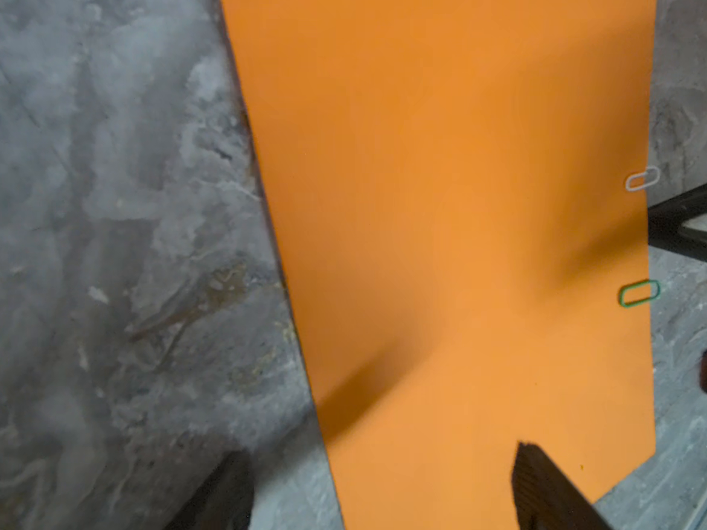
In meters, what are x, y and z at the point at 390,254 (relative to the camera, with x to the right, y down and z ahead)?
(0.010, -0.003, 0.109)

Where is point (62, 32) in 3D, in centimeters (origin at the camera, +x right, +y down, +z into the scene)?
(-5.1, -3.8, 7.3)

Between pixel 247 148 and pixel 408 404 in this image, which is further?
pixel 408 404

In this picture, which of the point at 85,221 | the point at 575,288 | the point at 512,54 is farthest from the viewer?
the point at 575,288

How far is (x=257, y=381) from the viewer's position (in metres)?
0.10

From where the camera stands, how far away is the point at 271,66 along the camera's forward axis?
8.8cm

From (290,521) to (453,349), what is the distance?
62 millimetres

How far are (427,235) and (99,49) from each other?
82 mm

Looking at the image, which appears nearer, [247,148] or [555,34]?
[247,148]

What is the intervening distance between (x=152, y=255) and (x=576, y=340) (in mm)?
146

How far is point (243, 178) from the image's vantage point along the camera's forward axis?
0.296ft

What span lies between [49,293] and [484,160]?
0.353 feet

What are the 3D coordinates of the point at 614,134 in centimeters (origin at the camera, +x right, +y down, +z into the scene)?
(9.9, -4.6, 14.4)

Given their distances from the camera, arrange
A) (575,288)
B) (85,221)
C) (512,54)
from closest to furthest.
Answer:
(85,221) → (512,54) → (575,288)

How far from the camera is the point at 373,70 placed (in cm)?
9.8

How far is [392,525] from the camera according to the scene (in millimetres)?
127

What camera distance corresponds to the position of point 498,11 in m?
0.11

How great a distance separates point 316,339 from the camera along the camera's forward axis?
10.5cm

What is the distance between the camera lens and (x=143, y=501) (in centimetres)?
9.4

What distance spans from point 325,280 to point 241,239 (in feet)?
0.07

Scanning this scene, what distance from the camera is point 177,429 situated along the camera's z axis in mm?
94

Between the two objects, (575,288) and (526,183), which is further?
(575,288)

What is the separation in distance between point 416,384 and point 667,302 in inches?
5.70
